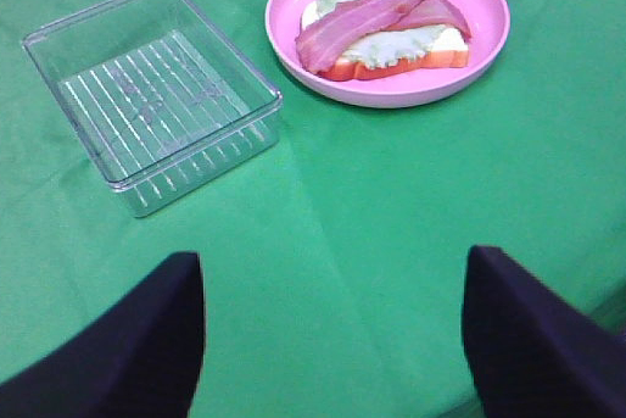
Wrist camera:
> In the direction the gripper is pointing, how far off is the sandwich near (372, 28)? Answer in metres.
0.405 m
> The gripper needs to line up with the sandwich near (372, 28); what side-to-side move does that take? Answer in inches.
1.6 in to the right
